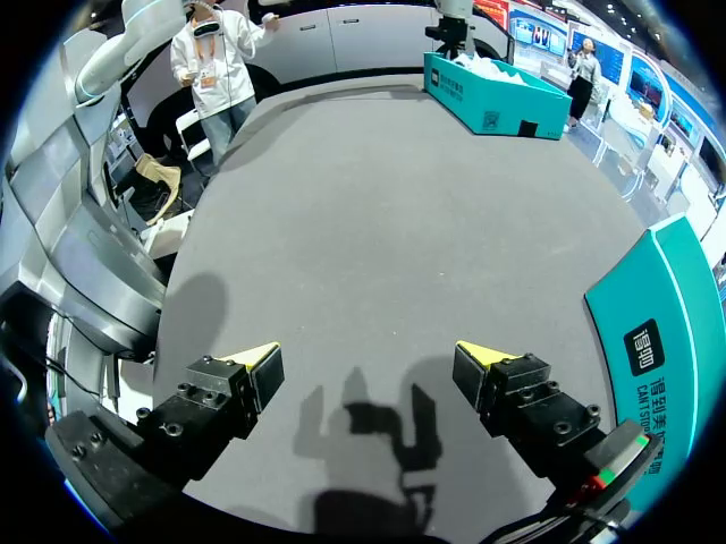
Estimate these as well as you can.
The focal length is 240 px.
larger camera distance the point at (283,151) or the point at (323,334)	the point at (283,151)
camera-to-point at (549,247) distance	27.0cm
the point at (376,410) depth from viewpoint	19.5cm
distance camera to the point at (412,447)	17.0cm
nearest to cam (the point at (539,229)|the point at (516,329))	the point at (516,329)
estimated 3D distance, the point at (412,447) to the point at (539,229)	32.8cm
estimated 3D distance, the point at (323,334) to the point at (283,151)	41.7cm
